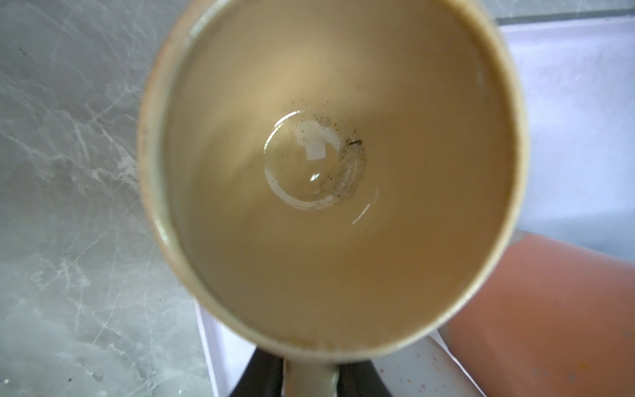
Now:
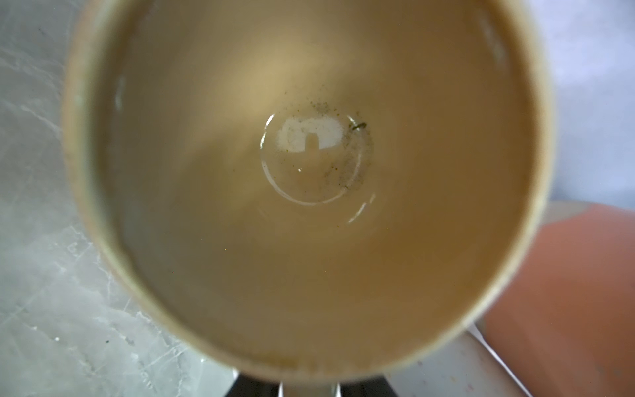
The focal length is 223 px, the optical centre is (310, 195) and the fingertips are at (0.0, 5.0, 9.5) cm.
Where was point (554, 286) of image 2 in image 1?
[506, 301]
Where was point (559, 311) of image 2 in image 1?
[510, 322]
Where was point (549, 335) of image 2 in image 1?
[503, 343]
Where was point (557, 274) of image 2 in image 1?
[508, 292]
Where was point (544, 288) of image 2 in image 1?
[499, 303]
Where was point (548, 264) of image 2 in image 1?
[501, 283]
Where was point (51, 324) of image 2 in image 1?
[2, 364]
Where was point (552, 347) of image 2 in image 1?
[506, 353]
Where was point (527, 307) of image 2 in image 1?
[487, 319]
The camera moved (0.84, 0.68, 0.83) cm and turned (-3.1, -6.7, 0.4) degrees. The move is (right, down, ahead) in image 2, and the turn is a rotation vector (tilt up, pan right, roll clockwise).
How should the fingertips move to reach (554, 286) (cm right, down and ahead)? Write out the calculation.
Match in image 1: (506, 301)
Lens distortion: small, but non-square pixels can throw off triangulation
Depth ≈ 8.3 cm
Right of the camera ≈ 9.1 cm
Down from the camera ≈ 3.2 cm
Offset = (right, down, depth) − fingertips = (9.1, 3.2, 8.3) − (0.0, 5.0, 9.5) = (9.1, -1.8, -1.2) cm
Between the fingers? no
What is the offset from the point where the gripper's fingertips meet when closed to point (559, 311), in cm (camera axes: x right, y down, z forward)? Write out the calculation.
Match in image 1: (510, 322)
Lens distortion: small
Without the rotation = (510, 322) rotated by (3.1, 6.7, -0.4) degrees = (556, 319)
Disparity in y = 319 − 311 = 8 px, too small to triangulate
Depth ≈ 7.9 cm
Right of the camera ≈ 8.8 cm
Down from the camera ≈ 3.9 cm
Offset = (right, down, depth) − fingertips = (8.8, 3.9, 7.9) − (0.0, 5.0, 9.5) = (8.8, -1.1, -1.6) cm
Between the fingers? no
